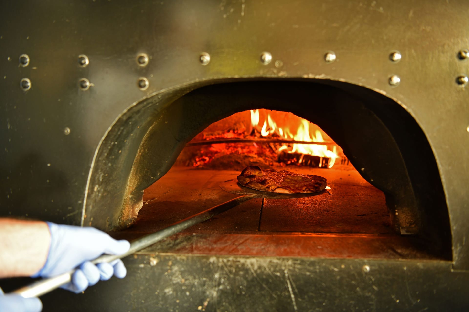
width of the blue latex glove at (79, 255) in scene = 11.3 cm
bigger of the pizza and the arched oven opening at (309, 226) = the arched oven opening
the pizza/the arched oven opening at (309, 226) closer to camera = the arched oven opening
